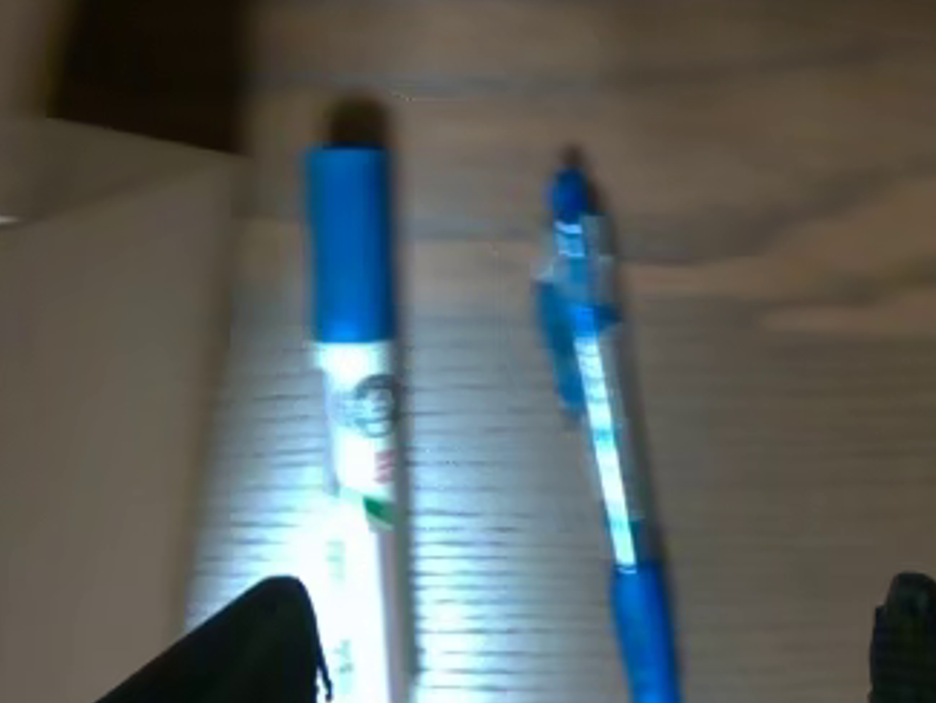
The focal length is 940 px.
Input: how far forward along the tool axis is the blue pen @ column 577, row 289 relative to the finger tips
Use inches. Number only.
Output: 4.1
